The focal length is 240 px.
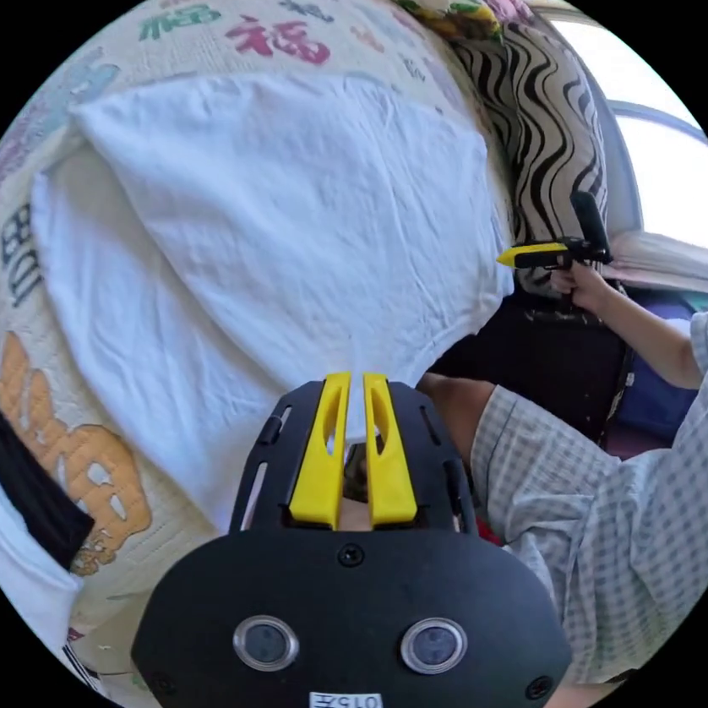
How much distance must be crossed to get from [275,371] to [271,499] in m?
0.10

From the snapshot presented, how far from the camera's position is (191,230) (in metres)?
0.11

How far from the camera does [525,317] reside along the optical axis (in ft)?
1.89

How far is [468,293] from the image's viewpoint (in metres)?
0.31

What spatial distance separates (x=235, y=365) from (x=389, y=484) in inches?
4.72

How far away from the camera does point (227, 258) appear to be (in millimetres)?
123

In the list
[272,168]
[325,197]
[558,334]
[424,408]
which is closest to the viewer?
[424,408]

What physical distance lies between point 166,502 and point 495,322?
2.526 ft

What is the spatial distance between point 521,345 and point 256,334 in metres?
0.69

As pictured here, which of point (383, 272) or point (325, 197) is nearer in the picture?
point (325, 197)

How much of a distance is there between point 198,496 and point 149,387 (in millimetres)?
84

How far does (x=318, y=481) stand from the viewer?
67mm

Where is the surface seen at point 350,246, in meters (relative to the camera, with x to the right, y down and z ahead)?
(-0.003, -0.086, 0.180)

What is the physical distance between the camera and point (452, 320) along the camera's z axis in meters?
0.29

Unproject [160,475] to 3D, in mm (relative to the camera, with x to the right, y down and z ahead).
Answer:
(-129, 78, 114)

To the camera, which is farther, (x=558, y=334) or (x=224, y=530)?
(x=558, y=334)

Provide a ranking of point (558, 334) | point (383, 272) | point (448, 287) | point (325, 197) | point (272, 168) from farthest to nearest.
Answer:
point (558, 334) > point (448, 287) > point (383, 272) > point (325, 197) > point (272, 168)

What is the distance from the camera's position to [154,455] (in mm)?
108

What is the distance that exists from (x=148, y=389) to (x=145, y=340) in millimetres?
29

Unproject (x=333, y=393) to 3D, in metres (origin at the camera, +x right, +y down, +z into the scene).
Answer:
(-0.009, 0.018, 0.107)

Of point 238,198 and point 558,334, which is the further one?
point 558,334

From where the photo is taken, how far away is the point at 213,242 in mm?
116

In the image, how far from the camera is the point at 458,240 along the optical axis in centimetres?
28.1
